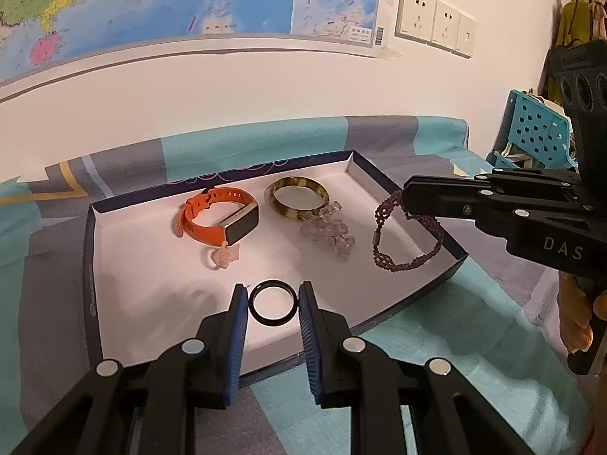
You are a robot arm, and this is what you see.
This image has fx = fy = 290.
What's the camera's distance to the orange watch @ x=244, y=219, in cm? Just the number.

24.2

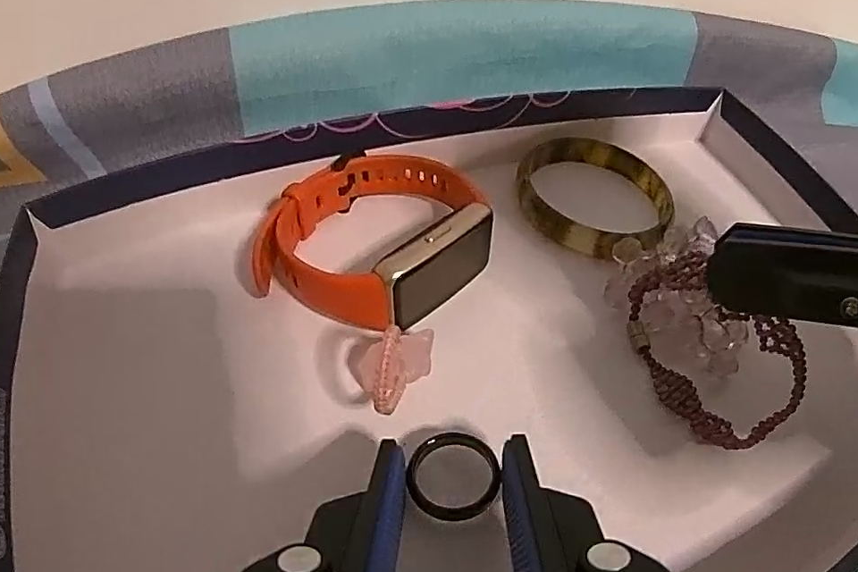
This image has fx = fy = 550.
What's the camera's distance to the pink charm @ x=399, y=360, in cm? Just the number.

14.5

